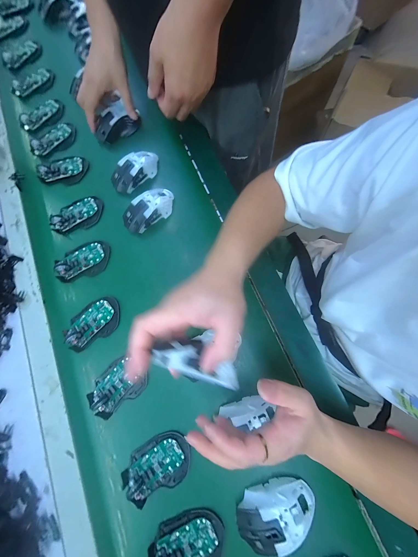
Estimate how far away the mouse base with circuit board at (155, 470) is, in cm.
33.3
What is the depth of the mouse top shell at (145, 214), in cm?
43.1
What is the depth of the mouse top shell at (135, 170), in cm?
45.0
